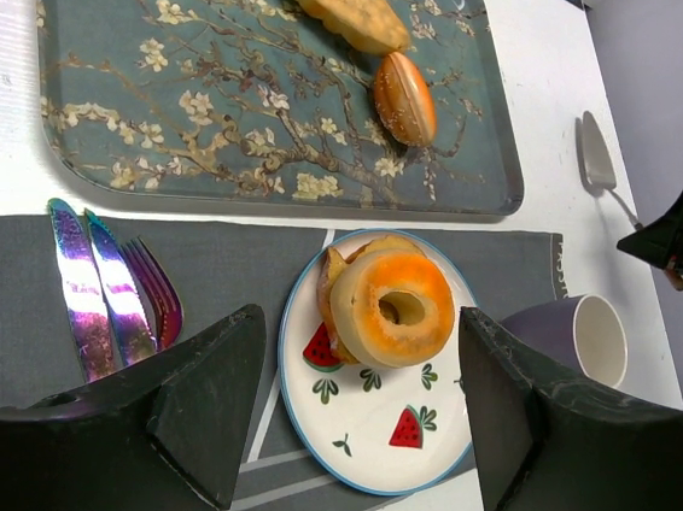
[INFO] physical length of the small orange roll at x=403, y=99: 8.2 centimetres
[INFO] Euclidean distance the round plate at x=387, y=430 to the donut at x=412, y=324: 9.4 centimetres
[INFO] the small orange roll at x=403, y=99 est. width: 4.7 centimetres
